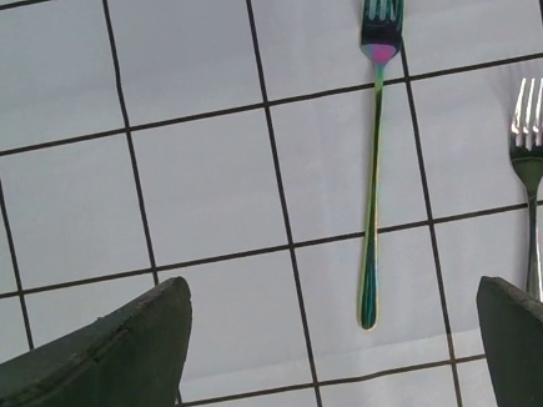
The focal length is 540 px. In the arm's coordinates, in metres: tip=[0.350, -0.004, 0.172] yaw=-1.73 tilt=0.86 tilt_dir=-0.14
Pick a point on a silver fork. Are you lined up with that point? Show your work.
Silver fork: at (533, 110)
Going straight down, the gripper lands at: (345, 250)
Gap right in the image ≈ 0.108 m
Gap up in the image ≈ 0.079 m
Image right, in the arm's axes = (cos(yaw), sin(yaw)) = (cos(-1.73), sin(-1.73)) = (-0.159, -0.987)
Image up, in the arm's axes = (-sin(yaw), cos(yaw)) = (0.987, -0.159)
Move = gap right × image right + gap up × image up = 0.108 × (-0.159, -0.987) + 0.079 × (0.987, -0.159) = (0.061, -0.119) m
New position = tip + move = (0.350, -0.004) + (0.061, -0.119) = (0.411, -0.123) m
Length of the move = √(0.061² + (-0.119)²) = 0.134 m
Lined up (within 0.02 m)? 0.134 ≥ 0.02, so no
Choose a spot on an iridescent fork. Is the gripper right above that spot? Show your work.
Iridescent fork: at (382, 1)
Going straight down, the gripper lands at: (345, 250)
Gap right in the image ≈ 0.022 m
Gap up in the image ≈ 0.140 m
Image right, in the arm's axes = (cos(yaw), sin(yaw)) = (cos(-1.73), sin(-1.73)) = (-0.159, -0.987)
Image up, in the arm's axes = (-sin(yaw), cos(yaw)) = (0.987, -0.159)
Move = gap right × image right + gap up × image up = 0.022 × (-0.159, -0.987) + 0.140 × (0.987, -0.159) = (0.135, -0.044) m
New position = tip + move = (0.350, -0.004) + (0.135, -0.044) = (0.485, -0.048) m
Length of the move = √(0.135² + (-0.044)²) = 0.142 m
Lined up (within 0.02 m)? 0.142 ≥ 0.02, so no
